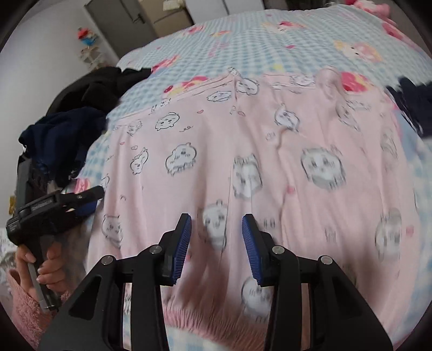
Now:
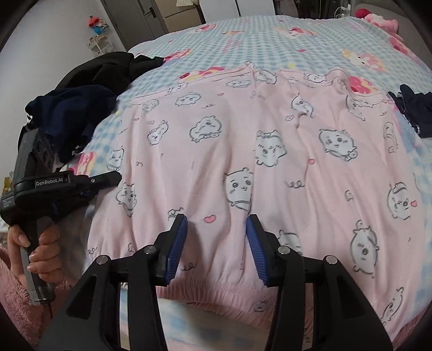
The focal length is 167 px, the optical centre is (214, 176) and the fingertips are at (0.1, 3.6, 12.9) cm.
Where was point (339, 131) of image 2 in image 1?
[326, 148]
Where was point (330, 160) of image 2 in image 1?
[311, 189]
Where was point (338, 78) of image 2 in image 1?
[327, 80]
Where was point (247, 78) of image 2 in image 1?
[228, 88]
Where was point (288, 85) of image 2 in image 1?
[271, 93]
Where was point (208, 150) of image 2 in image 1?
[182, 183]
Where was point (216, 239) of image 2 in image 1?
[193, 274]
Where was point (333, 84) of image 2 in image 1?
[321, 88]
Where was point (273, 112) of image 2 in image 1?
[253, 131]
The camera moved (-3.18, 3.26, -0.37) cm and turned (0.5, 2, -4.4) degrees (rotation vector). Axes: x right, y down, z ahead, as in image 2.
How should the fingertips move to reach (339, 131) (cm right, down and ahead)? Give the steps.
In image 1: (326, 148)
Lens distortion: too large to triangulate
Depth by eye ≈ 13.8 cm
Right of the camera ≈ 13.6 cm
Down from the camera ≈ -4.9 cm
Offset = (right, down, depth) − fingertips = (13.6, -4.9, 13.8) − (0.1, 3.6, 12.9) = (13.5, -8.5, 0.9) cm
Between the fingers? no
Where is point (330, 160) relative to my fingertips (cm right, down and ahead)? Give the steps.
In image 1: (311, 189)
Lens distortion: too large to triangulate
Depth by eye ≈ 12.6 cm
Right of the camera ≈ 10.7 cm
Down from the camera ≈ -1.5 cm
Offset = (right, down, depth) − fingertips = (10.7, -1.5, 12.6) − (0.1, 3.6, 12.9) = (10.6, -5.1, -0.3) cm
Between the fingers? no
